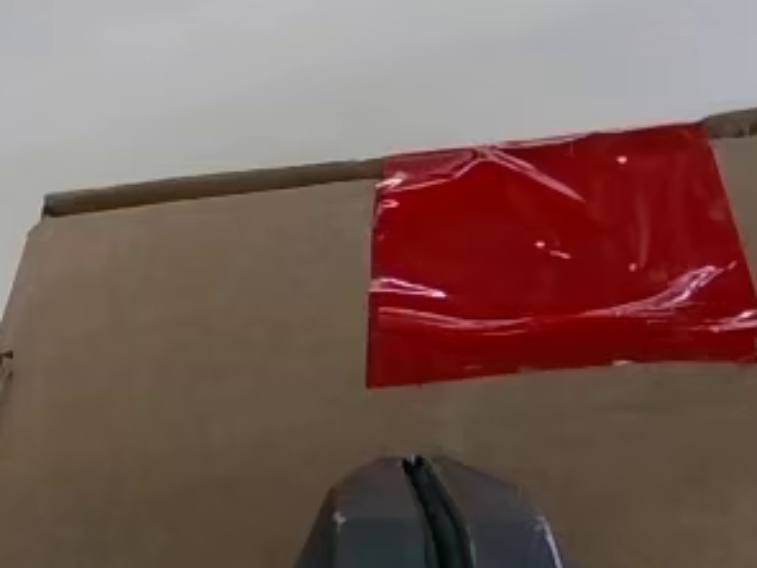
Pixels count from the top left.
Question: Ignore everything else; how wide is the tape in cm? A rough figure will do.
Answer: 4

